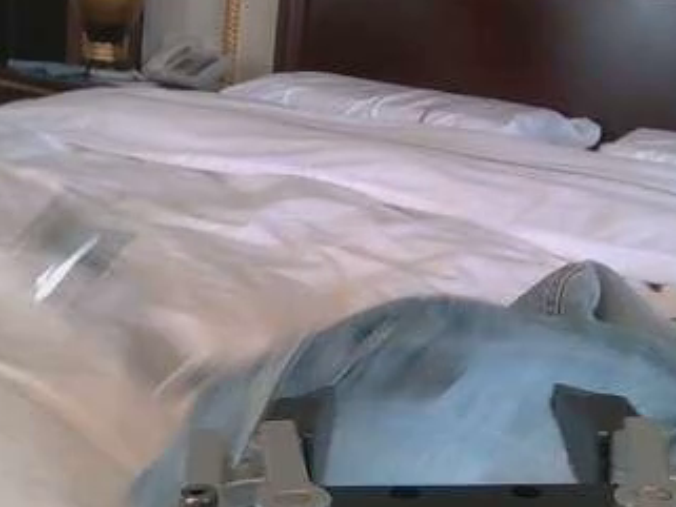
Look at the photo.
Question: Quick sanity check: point (150,438) more than 40 inches out from the camera? Answer in JSON.
Answer: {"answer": false}

Question: What is the distance between the camera and point (66,85) (inches)? Answer in JSON.
Answer: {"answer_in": 83.1}

Question: So how far away from us is point (192,272) in this picture (inches)? Answer in JSON.
Answer: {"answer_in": 26.3}

Question: Quick check: how far is point (535,160) from point (66,85) (inches)? Answer in JSON.
Answer: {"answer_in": 54.8}

Question: Point (106,447) or point (535,160), which one's closer? Answer in JSON.
Answer: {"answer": "point (106,447)"}

Question: What's the depth to point (158,13) (inches)? Answer in JSON.
Answer: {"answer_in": 103.3}

Question: Roughly how far is point (215,17) from point (192,272) in the actual scene (inches)? Answer in JSON.
Answer: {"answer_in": 78.0}

Question: Compute the depth of point (215,17) in camera coordinates. In inches, please. Answer in JSON.
Answer: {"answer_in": 98.3}

